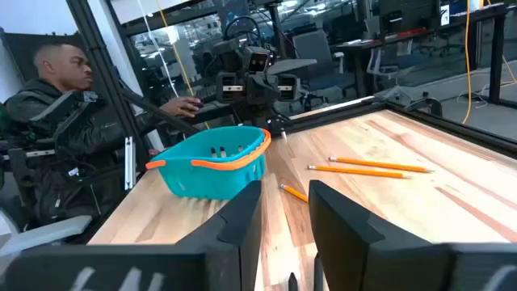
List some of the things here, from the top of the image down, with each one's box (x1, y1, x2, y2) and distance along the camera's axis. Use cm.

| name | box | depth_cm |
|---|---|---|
| black computer monitor | [0, 28, 84, 82] | 187.6 |
| gray office chair | [292, 30, 355, 97] | 328.0 |
| gray office chair | [367, 48, 428, 102] | 338.8 |
| teal plastic basket | [146, 126, 271, 200] | 43.8 |

